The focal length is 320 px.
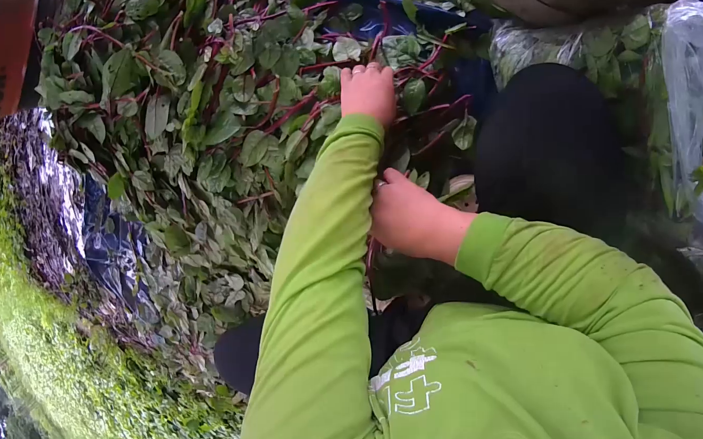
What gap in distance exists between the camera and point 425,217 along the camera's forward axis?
1.140 feet

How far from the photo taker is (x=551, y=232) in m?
0.267

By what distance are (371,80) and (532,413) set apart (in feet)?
1.498

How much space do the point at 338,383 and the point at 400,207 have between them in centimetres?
21.3

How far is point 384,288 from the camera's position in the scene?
1.667ft

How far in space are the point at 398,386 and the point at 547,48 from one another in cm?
47.2

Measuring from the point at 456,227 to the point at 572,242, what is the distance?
0.123 m

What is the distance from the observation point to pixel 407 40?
1.699ft

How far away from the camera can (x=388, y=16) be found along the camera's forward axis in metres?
0.525

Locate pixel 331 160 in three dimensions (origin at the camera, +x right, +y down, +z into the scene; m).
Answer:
(-0.023, -0.067, 0.361)

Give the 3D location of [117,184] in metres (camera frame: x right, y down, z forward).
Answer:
(-0.560, -0.089, 0.618)

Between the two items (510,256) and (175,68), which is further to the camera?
(175,68)

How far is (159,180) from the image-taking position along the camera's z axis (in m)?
0.661

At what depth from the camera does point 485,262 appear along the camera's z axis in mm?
301

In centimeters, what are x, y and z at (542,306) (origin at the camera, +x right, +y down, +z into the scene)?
(18.2, 8.2, 26.2)

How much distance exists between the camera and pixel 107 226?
0.988 meters

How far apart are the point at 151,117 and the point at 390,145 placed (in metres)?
0.467

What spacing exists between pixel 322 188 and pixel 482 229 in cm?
17.0

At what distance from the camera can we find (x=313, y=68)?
541mm
